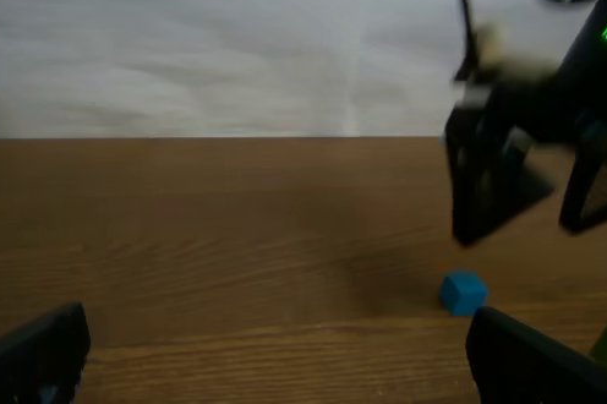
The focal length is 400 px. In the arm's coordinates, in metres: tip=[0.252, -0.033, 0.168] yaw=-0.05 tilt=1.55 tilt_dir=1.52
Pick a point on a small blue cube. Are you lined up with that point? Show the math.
Small blue cube: pixel (465, 291)
Spot straight below the gripper: below the picture
Error right in the picture ~ 0.160 m
Error up in the picture ~ 0.191 m
Picture right, in the arm's axes = (cos(yaw), sin(yaw)) = (cos(-0.05), sin(-0.05)) = (0.999, -0.050)
Picture up, in the arm's axes = (-sin(yaw), cos(yaw)) = (0.050, 0.999)
Move = error right * picture right + error up * picture up = 0.160 * (0.999, -0.050) + 0.191 * (0.050, 0.999) = (0.169, 0.183) m
Goal = tip + move = (0.252, -0.033) + (0.169, 0.183) = (0.421, 0.150) m
Length of the move = sqrt(0.169**2 + 0.183**2) = 0.249 m
Lined up (within 0.02 m)? 0.249 >= 0.02, so no
